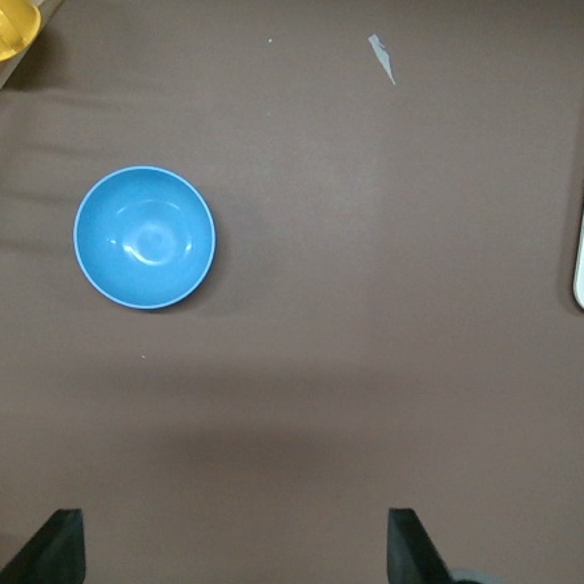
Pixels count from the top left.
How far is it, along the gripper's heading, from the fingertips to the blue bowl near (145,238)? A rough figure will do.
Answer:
376 mm
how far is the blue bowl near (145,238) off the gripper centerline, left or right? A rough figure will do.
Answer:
118 mm to the left
